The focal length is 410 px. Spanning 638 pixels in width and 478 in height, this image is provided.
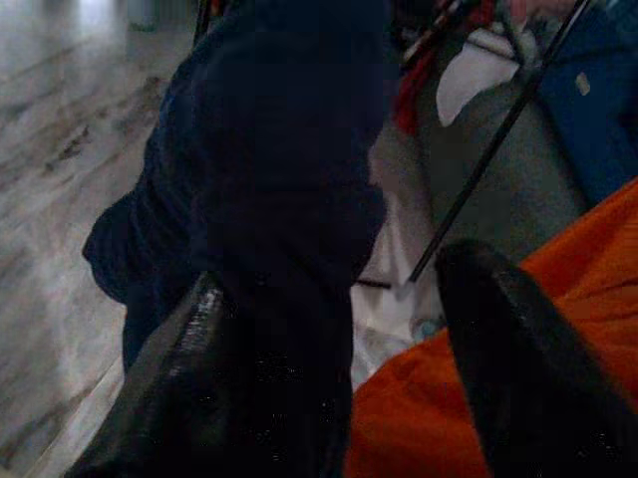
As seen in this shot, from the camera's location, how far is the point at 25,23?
98.4 centimetres

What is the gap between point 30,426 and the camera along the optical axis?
60.9cm

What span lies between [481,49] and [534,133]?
198mm

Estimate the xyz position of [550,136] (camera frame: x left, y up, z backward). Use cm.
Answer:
(-44.6, 18.8, -77.9)

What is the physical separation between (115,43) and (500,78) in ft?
3.117

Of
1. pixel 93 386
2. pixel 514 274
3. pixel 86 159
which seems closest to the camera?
pixel 514 274

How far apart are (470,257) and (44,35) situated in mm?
1237

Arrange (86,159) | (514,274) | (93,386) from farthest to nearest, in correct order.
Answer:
(86,159)
(93,386)
(514,274)

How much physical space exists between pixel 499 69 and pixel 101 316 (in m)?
0.925

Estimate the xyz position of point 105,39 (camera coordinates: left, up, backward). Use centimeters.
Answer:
(55.1, 50.5, -104.7)

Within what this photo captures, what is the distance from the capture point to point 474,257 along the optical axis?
85 millimetres

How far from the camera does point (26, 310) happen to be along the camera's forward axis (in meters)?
0.685

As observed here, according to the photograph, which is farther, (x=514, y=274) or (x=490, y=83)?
(x=490, y=83)

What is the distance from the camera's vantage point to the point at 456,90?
923 millimetres

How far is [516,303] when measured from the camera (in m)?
0.069

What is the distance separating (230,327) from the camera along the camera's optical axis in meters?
0.067

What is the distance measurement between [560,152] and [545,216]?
0.140m

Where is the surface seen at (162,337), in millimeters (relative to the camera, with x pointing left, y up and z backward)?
(24, -16, -62)

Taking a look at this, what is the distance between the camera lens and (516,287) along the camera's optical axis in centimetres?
7.2

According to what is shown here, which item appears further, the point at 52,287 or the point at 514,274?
the point at 52,287

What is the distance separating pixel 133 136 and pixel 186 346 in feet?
3.249

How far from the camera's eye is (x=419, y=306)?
95.2 centimetres
